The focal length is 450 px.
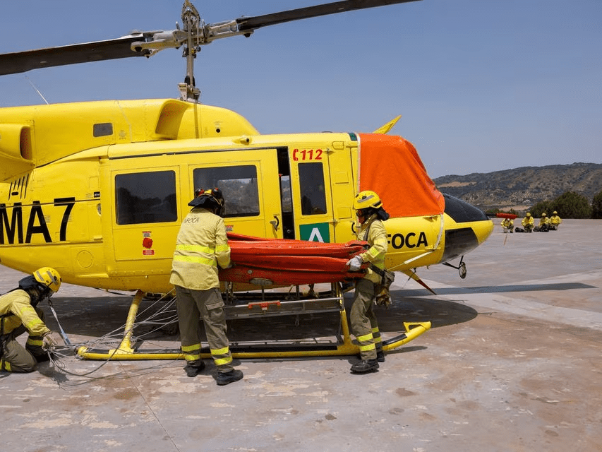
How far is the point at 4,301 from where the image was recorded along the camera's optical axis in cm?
481

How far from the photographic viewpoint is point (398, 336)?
18.7ft

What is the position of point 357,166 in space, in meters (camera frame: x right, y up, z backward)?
(0.76, 0.80, -6.06)

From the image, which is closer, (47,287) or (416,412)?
(416,412)

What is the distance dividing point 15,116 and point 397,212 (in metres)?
5.43

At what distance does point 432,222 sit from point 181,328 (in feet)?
11.8

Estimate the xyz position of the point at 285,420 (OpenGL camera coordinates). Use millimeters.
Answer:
(-130, -1610, -3709)

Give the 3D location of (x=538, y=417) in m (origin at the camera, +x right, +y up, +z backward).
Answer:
(1.94, -1.57, -3.72)

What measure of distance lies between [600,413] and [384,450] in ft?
6.43

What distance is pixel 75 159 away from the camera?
5.93m

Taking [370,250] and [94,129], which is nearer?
[370,250]

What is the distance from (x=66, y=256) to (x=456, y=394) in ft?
16.2

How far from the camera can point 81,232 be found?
5766mm

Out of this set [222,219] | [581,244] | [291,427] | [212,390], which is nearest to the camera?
[291,427]

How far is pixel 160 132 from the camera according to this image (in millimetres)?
6171

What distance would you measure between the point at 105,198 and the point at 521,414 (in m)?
5.16

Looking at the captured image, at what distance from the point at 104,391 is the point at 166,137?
3.39 m

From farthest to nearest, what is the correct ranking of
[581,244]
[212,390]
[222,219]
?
1. [581,244]
2. [222,219]
3. [212,390]

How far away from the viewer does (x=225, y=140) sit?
596cm

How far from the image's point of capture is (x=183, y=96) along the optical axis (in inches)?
258

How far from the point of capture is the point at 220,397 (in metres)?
4.22

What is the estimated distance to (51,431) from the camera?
11.7ft

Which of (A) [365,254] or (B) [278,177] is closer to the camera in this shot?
(A) [365,254]
